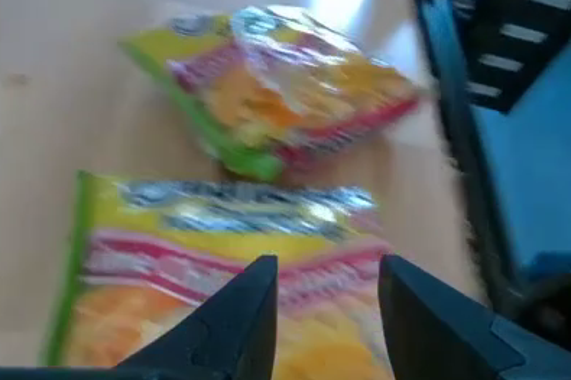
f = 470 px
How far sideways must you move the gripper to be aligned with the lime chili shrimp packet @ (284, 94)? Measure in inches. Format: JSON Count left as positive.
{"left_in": 0.4}
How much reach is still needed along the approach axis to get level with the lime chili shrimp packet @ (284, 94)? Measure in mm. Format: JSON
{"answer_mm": 126}
